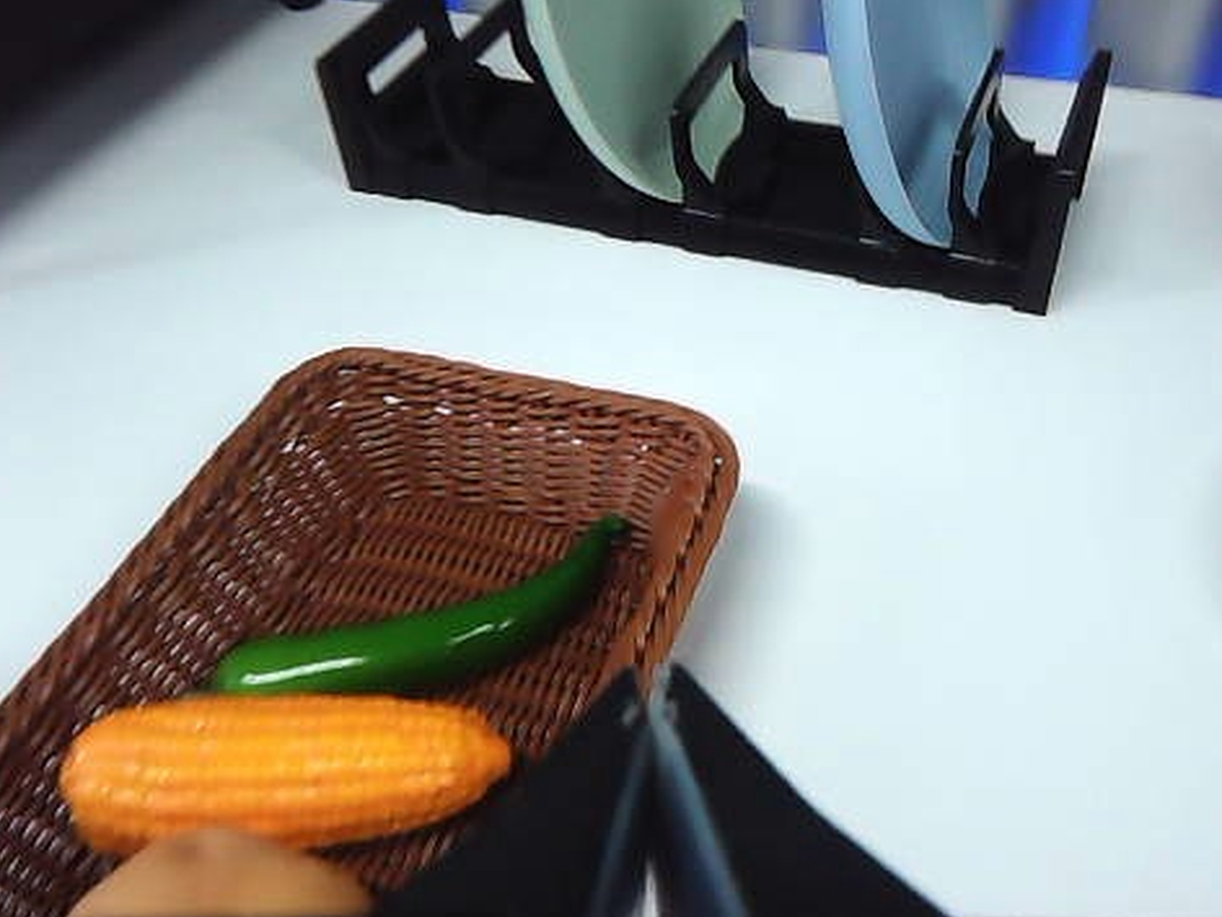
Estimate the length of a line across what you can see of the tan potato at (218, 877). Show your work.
Real span ≈ 6.8 cm
Edges: (93, 886), (341, 870)
Apparent span = √((341 - 93)² + (886 - 870)²) = 249 px
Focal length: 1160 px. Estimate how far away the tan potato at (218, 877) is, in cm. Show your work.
Distance = focal length × real span / apparent span = 1160 × 6.8 / 249 = 31.7 cm
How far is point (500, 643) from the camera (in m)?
0.414
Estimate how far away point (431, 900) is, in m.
0.082
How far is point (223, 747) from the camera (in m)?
0.361
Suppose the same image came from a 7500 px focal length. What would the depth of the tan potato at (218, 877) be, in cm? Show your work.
Distance = focal length × real span / apparent span = 7500 × 6.8 / 249 = 204.8 cm
